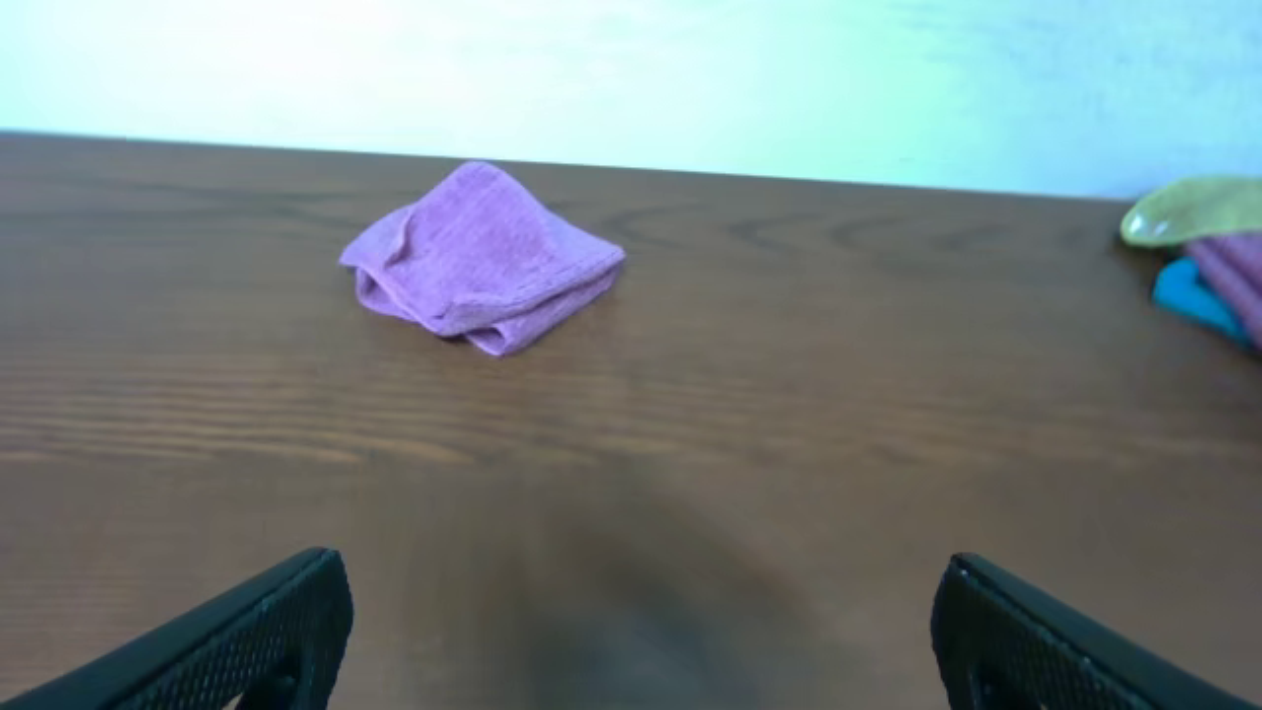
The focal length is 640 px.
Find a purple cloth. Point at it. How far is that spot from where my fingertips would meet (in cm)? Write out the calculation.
Where the fingertips would meet: at (630, 584), depth ≈ 9.5 cm
Purple cloth: at (470, 263), depth ≈ 43.4 cm
Forward = object depth - fingertip depth = 43.4 - 9.5 = 33.9 cm
Right of the fingertips ≈ -11.2 cm
Down from the fingertips ≈ -9.7 cm
Straight-line distance = √(forward² + right² + down²) = √(33.9² + (-11.2)² + (-9.7)²) = 37.0 cm
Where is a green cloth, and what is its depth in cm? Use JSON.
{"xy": [1207, 206], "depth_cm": 59.5}
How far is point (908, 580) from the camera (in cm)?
33.6
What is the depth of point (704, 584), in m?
0.323
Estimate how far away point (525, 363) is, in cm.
41.9
